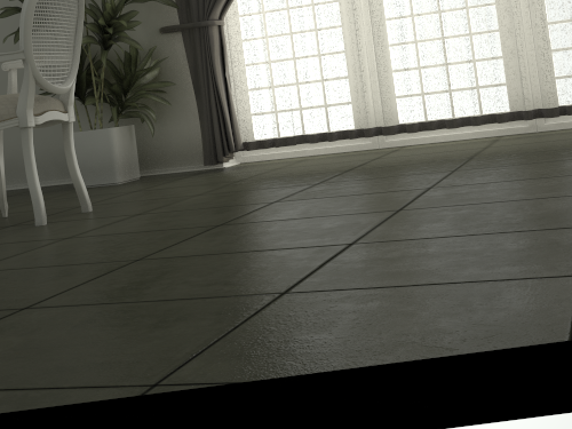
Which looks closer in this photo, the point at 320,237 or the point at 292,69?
the point at 320,237

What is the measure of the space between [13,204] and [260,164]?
1.64 meters

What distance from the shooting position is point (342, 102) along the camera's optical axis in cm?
636

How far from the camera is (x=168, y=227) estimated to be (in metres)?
3.59

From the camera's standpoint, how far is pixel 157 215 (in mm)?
4042

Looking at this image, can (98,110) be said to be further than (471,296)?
Yes

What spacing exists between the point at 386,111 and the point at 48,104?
2454 mm

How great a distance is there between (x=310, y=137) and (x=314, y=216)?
9.96 ft

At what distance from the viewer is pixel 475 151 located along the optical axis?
5.34 m

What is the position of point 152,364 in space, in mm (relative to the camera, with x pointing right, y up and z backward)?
(-213, -236, -1664)

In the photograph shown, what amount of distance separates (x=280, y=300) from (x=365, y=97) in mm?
4288

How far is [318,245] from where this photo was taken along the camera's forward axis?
272 cm

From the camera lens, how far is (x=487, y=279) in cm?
200

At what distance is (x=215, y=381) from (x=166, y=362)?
0.17 metres

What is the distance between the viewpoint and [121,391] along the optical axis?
60.0 inches

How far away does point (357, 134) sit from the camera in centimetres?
632

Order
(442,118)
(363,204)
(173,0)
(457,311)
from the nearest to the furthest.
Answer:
(457,311), (363,204), (442,118), (173,0)

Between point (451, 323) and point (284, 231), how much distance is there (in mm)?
1420

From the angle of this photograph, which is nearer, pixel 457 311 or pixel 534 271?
pixel 457 311

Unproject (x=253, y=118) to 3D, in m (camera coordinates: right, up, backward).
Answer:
(-0.21, 0.61, -6.49)

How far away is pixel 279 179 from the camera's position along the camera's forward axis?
513 centimetres

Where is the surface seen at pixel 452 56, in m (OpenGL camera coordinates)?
(1.01, 0.95, -6.06)

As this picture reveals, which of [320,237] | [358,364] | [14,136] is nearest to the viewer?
[358,364]
